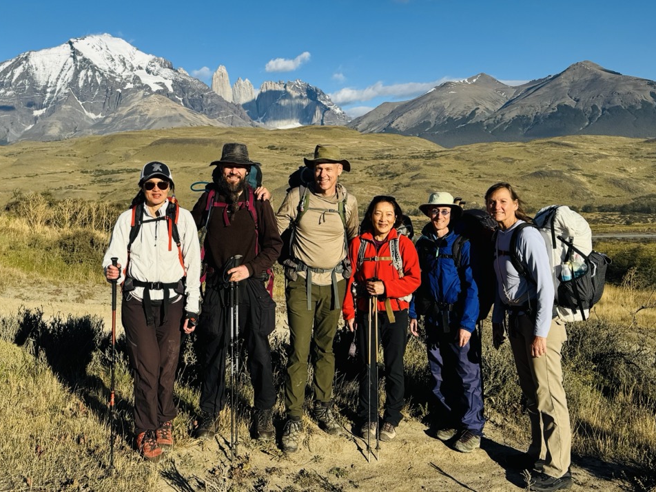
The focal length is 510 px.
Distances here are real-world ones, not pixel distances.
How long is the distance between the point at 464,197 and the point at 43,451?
5957 centimetres

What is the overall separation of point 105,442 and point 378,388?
2441 mm

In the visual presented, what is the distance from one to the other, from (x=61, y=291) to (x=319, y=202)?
8065 millimetres

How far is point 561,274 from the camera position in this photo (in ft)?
11.6

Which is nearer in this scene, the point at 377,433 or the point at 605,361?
the point at 377,433

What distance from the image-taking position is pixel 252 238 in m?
4.11

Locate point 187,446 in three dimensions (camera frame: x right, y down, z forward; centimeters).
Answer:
(-112, 160, 403)

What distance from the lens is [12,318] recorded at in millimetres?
6539

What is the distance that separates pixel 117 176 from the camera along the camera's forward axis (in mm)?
76963

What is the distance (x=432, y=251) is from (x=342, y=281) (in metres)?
0.81

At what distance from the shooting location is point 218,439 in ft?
13.8

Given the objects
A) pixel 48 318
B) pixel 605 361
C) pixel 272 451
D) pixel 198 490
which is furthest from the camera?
pixel 48 318

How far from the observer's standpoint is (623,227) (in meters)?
37.8

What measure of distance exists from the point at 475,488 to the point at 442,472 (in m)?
0.30

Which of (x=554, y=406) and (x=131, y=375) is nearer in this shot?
(x=554, y=406)

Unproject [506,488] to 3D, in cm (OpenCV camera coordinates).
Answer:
(130, 176, 366)

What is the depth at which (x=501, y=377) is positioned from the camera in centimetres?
537

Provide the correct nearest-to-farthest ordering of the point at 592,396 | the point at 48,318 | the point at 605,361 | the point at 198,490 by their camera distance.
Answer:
the point at 198,490, the point at 592,396, the point at 605,361, the point at 48,318

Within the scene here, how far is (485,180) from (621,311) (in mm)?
66656

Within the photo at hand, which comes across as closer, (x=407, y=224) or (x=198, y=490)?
(x=198, y=490)

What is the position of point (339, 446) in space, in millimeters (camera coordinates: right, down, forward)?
(95, 1665, 4187)

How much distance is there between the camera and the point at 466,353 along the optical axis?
13.7 feet

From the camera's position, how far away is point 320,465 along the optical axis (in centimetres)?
392
